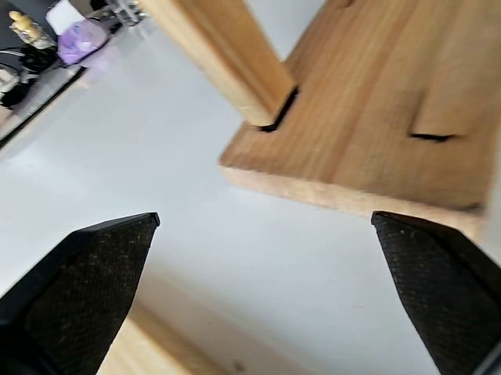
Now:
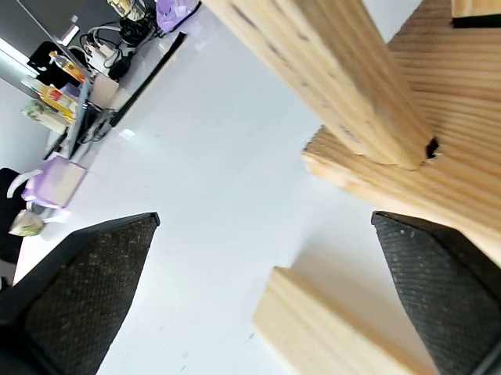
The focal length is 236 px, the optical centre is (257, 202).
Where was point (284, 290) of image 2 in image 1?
hidden
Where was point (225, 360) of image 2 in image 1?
out of view
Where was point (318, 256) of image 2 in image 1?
hidden
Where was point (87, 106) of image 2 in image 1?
out of view
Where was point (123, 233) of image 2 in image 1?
on the gripper
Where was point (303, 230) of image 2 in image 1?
hidden
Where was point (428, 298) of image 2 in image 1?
on the gripper
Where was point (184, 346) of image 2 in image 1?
out of view
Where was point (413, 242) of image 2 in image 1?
on the gripper
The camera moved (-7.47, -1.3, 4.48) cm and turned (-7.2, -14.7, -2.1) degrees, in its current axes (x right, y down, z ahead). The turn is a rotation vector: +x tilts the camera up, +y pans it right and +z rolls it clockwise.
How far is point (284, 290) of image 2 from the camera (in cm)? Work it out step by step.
Match in image 1: hidden, so can't triangulate
Depth by eye ≈ 13.6 cm
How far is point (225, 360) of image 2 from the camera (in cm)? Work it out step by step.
Match in image 1: out of view, so can't triangulate
Depth by eye ≈ 15.1 cm
